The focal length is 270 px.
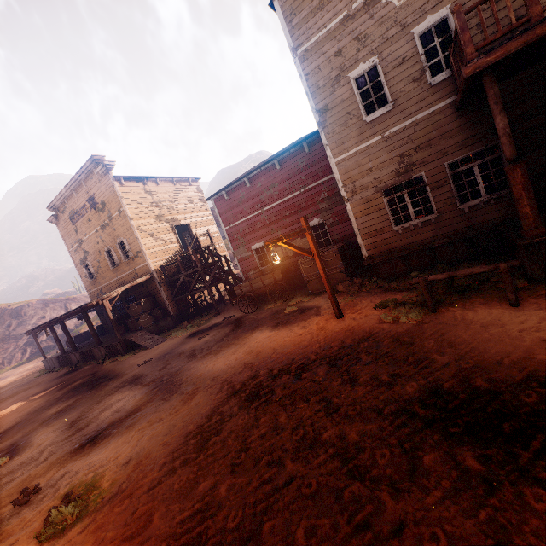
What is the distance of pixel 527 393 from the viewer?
137 inches

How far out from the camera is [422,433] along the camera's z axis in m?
3.48

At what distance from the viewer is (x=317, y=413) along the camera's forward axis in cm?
464

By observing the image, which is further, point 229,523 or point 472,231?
point 472,231

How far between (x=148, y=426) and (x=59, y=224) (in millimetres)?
24426

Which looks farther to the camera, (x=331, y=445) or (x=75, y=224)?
(x=75, y=224)

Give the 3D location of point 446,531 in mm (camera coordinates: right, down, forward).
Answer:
(1543, 2301, 2426)

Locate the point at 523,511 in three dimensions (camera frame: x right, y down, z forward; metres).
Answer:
(2.17, 2.07, 2.37)

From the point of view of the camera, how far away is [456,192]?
344 inches

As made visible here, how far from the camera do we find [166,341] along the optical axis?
15.8 meters

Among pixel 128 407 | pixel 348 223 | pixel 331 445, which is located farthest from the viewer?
pixel 348 223

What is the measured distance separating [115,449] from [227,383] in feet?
9.02

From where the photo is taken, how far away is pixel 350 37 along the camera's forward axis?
8.95 meters

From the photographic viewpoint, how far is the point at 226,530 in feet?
10.6

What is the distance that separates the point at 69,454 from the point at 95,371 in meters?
9.92

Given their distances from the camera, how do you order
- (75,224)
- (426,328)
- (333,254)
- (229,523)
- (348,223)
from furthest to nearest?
(75,224) > (348,223) > (333,254) > (426,328) > (229,523)

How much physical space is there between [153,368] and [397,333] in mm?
9627

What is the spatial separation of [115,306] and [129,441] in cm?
1924

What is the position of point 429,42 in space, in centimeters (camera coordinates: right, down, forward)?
(716, -1056, 1249)

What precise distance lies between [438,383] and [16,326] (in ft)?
208

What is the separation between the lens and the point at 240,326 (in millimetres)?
12711

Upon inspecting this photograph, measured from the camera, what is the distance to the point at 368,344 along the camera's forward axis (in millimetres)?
6336

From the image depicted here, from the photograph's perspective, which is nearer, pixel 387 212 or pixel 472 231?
pixel 472 231
